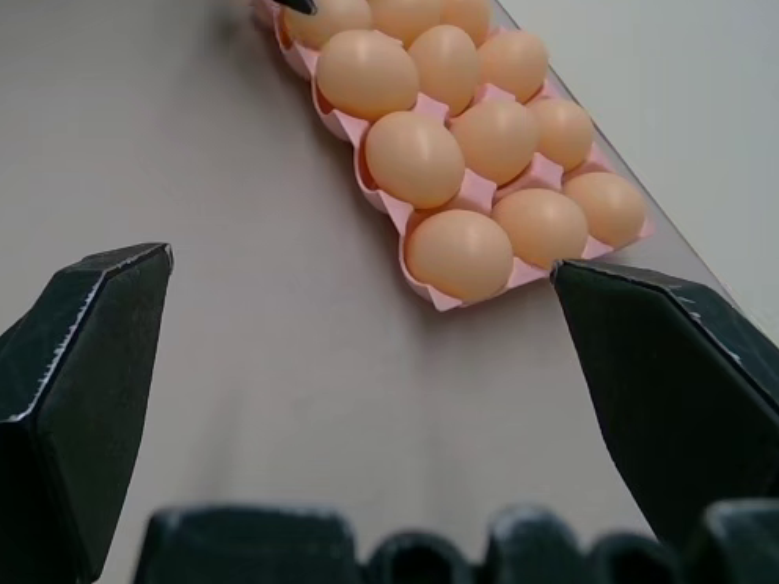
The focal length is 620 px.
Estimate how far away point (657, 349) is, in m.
0.074
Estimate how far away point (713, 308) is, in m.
0.071
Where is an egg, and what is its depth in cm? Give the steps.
Pixel: (610, 201)
Opposite edges: (589, 173), (634, 241)
Size in the image = sqrt((634 - 589)**2 + (241 - 173)**2) = 82 px
Physical size ~ 3.9 cm
Depth = focal length * physical size / size in the image = 620 * 3.9 / 82 = 29.5 cm
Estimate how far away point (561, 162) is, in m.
0.309
